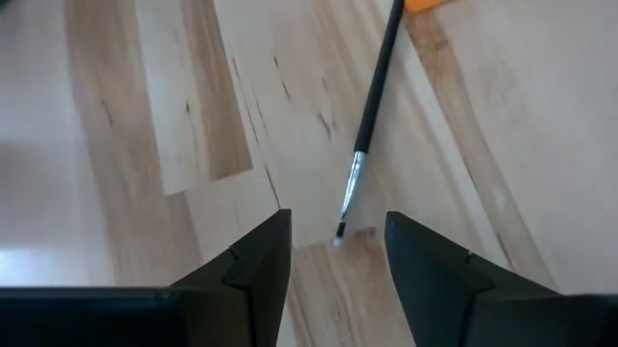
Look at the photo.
The off-center distance of the brush at pixel [372, 101] from the gripper centerline is 1.7 cm right.
The approach depth from the fingertips to the brush at pixel [372, 101] is about 4.7 cm.
